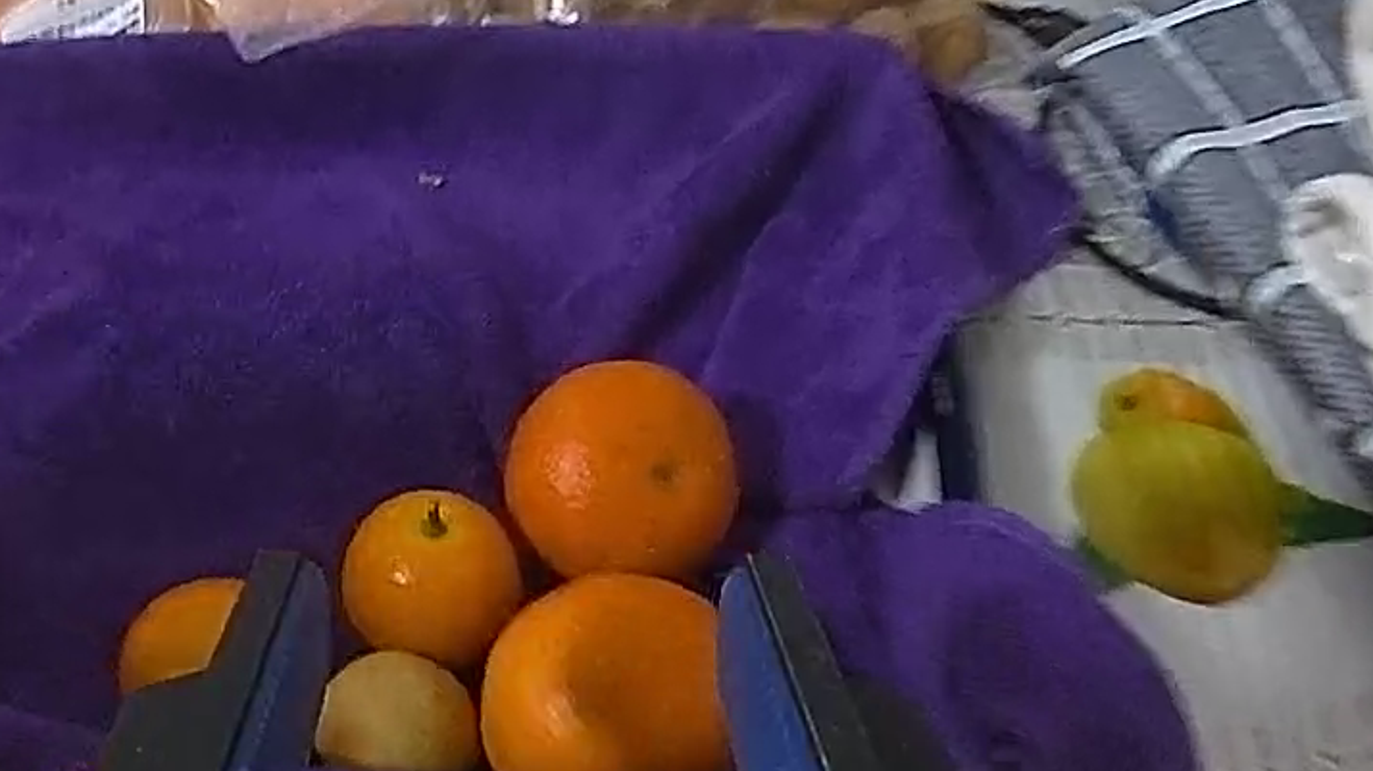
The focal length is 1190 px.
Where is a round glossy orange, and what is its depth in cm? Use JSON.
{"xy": [620, 456], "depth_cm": 19.7}
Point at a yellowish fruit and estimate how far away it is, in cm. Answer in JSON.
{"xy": [397, 708], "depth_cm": 17.5}
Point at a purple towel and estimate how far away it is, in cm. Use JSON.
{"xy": [172, 300], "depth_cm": 28.5}
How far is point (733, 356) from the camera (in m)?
0.247
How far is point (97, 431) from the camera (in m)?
0.253
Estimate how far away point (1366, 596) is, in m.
0.192
